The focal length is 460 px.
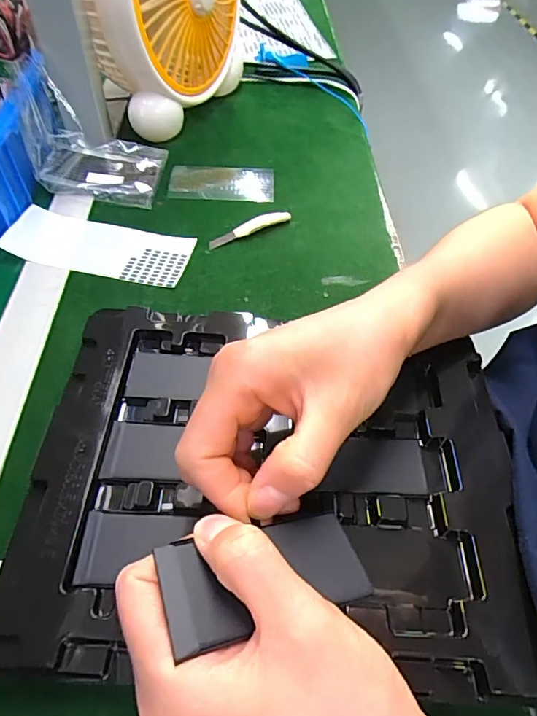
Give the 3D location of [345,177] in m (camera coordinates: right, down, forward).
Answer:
(0.086, -0.201, 0.512)

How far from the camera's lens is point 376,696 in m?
0.14

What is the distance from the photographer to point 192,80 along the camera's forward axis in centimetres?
60.4

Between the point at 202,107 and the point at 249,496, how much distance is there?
0.53 meters

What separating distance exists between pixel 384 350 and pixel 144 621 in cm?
13.9

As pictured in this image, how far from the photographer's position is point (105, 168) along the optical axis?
1.551 feet

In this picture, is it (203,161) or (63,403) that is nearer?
(63,403)

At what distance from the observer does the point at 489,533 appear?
9.84 inches

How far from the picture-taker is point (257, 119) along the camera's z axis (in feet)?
1.88

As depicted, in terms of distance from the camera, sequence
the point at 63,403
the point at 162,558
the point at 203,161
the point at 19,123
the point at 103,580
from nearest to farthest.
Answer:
1. the point at 162,558
2. the point at 103,580
3. the point at 63,403
4. the point at 19,123
5. the point at 203,161

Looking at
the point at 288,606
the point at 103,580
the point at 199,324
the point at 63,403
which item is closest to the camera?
the point at 288,606

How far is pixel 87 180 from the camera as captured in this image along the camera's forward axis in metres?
0.46

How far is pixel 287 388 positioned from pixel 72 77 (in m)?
0.44

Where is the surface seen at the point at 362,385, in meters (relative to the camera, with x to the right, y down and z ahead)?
(0.040, 0.011, 0.193)

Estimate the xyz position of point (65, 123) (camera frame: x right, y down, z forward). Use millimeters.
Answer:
(-197, -228, 446)

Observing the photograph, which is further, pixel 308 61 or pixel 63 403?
pixel 308 61

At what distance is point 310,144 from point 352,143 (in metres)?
0.05

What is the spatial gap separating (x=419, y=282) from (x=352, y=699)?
18.8 centimetres

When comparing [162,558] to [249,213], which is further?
[249,213]

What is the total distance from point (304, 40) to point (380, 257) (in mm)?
527

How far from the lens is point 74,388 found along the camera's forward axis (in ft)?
0.97

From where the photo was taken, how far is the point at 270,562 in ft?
0.49

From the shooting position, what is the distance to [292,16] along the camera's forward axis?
2.539 ft
